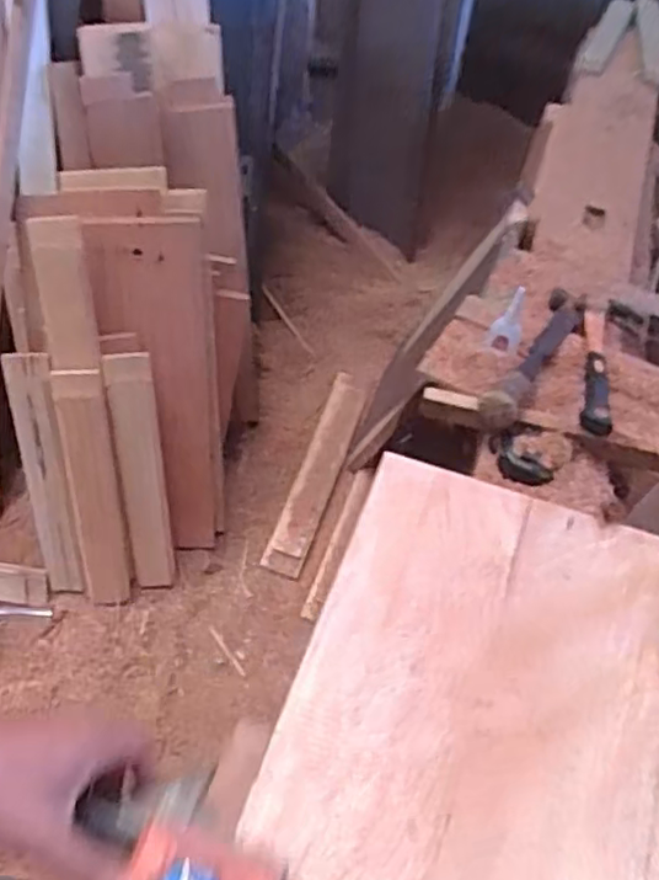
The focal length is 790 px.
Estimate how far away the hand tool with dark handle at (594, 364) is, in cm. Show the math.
Endpoints: (595, 307), (595, 437)
Real size ≈ 14.3 cm
Size in pixels = 437 - 307 = 130 px
Distance from the camera = focal length × real size / size in pixels = 790 × 14.3 / 130 = 86.9 cm
